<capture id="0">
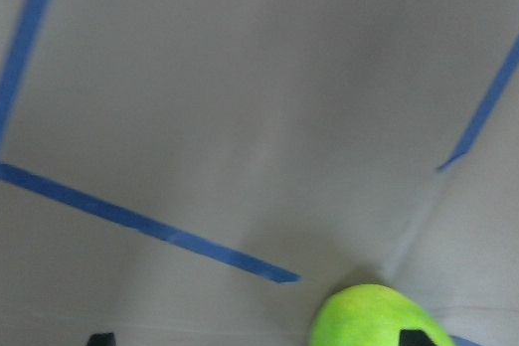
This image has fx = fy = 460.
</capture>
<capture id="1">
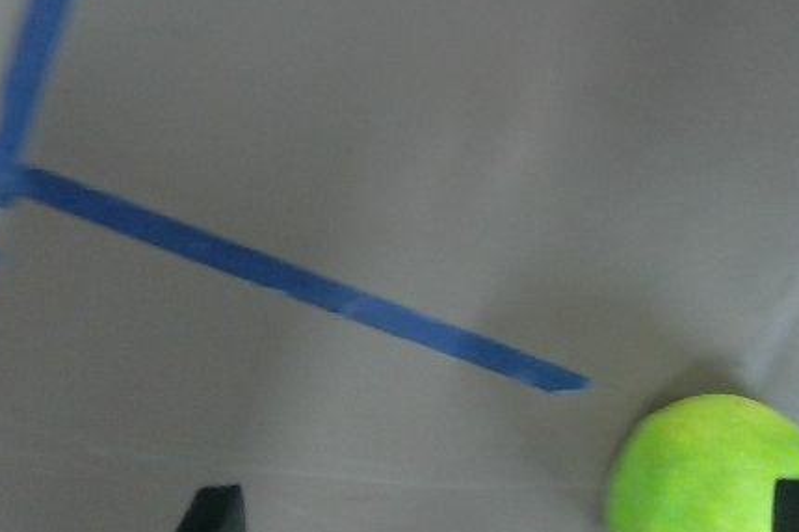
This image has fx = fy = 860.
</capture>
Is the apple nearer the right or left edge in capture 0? right
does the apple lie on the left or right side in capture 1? right
